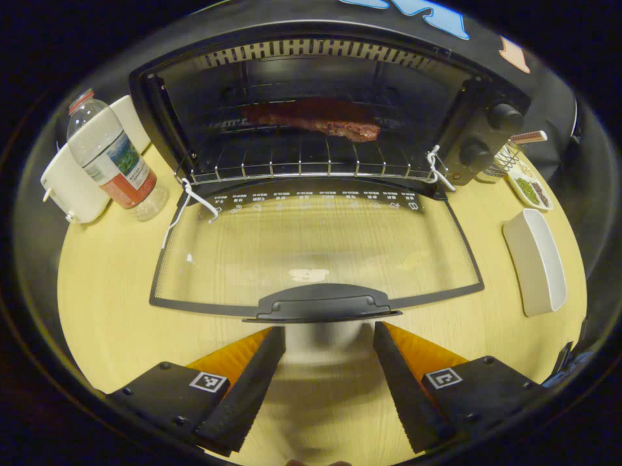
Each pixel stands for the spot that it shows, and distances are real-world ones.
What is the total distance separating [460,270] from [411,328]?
0.089 metres

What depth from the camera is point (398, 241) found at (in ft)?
0.626

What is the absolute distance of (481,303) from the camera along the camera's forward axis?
152 mm

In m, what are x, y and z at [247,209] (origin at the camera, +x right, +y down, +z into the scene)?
(-0.068, -0.029, 0.211)

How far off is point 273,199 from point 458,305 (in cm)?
23.0

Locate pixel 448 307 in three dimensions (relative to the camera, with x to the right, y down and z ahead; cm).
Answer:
(12.9, 8.0, 15.4)

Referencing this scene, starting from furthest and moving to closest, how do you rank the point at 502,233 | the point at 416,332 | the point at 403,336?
the point at 502,233 → the point at 416,332 → the point at 403,336

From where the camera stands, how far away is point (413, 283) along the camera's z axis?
0.167 m

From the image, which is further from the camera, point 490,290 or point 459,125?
point 490,290

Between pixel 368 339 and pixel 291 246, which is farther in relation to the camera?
pixel 291 246

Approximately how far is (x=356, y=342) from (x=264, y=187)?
0.662 feet

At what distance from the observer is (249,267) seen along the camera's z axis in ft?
0.584

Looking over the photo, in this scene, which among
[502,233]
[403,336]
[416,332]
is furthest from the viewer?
[502,233]

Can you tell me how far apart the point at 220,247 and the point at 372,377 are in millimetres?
192

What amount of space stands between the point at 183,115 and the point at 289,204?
158 mm

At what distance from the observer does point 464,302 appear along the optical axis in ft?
0.507

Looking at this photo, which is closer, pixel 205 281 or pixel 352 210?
pixel 205 281

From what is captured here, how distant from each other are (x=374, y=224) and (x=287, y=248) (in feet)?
0.298

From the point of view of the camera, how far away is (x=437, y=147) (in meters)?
0.157

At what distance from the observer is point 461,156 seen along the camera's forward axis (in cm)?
15.2

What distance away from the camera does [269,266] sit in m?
0.178

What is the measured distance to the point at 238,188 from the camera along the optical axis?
0.209 metres

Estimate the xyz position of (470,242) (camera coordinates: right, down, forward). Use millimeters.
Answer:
(187, 11, 191)
